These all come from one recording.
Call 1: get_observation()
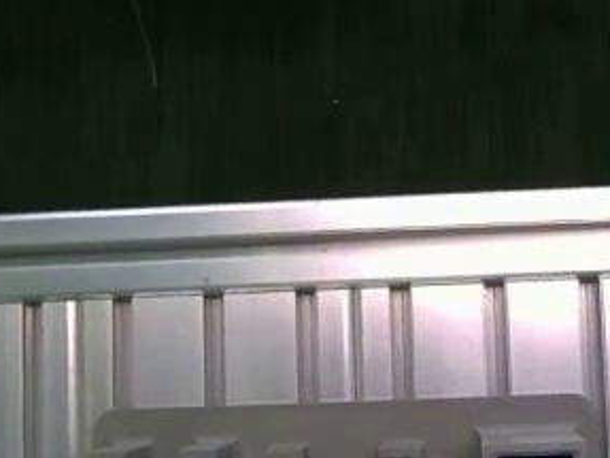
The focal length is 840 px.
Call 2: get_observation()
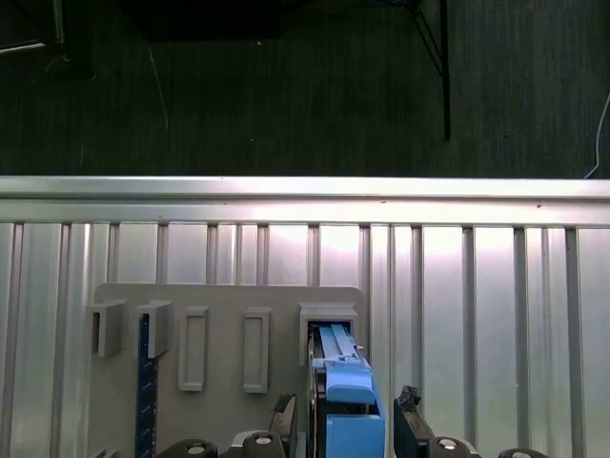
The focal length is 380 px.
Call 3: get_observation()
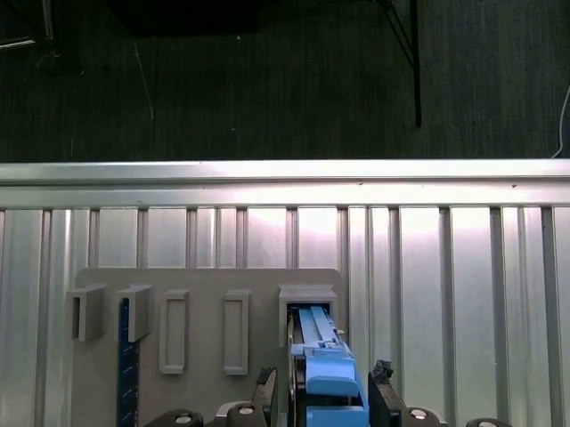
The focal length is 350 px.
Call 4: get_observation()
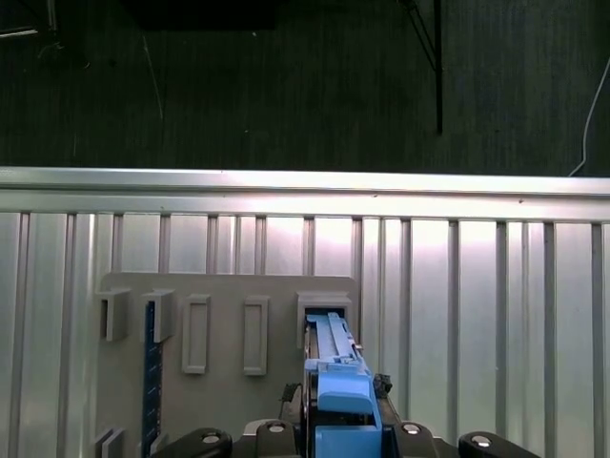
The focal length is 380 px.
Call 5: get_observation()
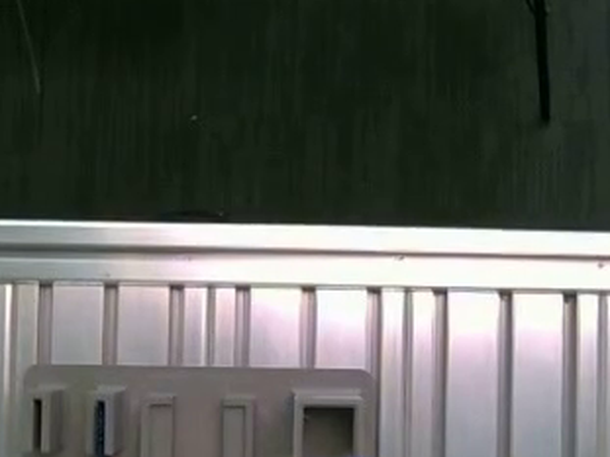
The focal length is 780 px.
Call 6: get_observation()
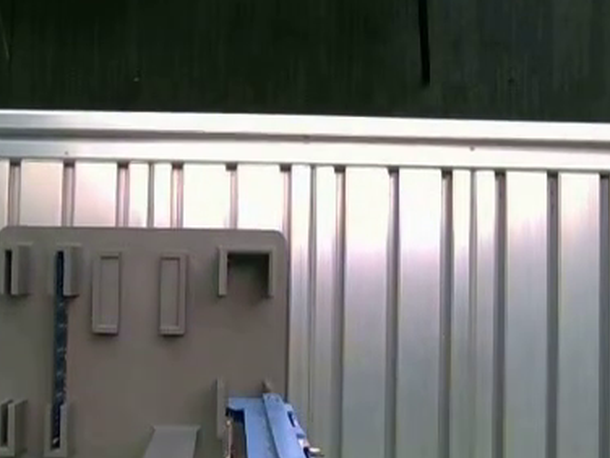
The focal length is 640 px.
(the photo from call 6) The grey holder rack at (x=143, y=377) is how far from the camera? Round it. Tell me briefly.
Approximately 44 cm.
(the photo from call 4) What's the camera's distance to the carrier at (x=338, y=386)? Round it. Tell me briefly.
Depth: 13 cm.
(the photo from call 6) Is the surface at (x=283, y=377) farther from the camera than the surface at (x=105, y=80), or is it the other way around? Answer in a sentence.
That's the surface at (x=105, y=80).
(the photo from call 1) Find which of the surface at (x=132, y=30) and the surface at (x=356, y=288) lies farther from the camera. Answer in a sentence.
The surface at (x=132, y=30) lies farther out.
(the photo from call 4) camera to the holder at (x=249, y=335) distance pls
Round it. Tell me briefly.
29 cm or so.
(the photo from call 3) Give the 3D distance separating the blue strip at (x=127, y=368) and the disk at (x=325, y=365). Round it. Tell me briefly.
~19 cm
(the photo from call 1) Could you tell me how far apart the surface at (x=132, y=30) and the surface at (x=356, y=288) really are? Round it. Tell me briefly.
Roughly 99 cm.
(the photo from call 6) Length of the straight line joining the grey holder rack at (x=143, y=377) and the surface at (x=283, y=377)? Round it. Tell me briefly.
Somewhere around 10 cm.
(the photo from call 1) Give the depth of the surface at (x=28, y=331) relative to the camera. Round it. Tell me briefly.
Close to 38 cm.
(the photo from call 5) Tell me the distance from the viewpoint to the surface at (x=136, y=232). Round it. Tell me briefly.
47 cm.
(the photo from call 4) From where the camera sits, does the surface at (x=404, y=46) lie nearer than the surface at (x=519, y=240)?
no
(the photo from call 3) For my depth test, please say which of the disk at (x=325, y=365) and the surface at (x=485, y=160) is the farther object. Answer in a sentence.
The surface at (x=485, y=160) is further.
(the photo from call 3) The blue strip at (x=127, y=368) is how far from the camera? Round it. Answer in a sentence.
I'd estimate 25 cm.
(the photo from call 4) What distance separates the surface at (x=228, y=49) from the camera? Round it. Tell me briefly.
Looks like 112 cm.
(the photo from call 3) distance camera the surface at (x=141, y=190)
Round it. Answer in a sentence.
Its depth is about 28 cm.
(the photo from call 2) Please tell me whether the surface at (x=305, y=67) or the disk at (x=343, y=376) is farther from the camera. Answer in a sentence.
The surface at (x=305, y=67) is the more distant one.
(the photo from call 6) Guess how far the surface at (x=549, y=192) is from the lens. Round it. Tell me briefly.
About 50 cm.
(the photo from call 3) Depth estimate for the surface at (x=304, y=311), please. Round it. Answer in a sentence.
The depth is 22 cm.
